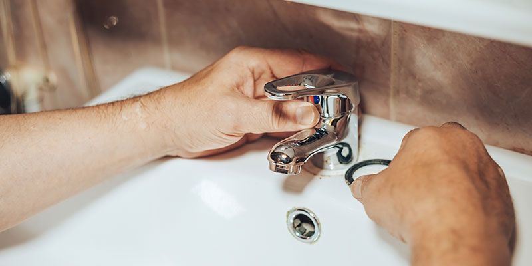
* **the chrome faucet depth (from camera):** 32 inches
* **the black rubber washer depth value:** 33 inches
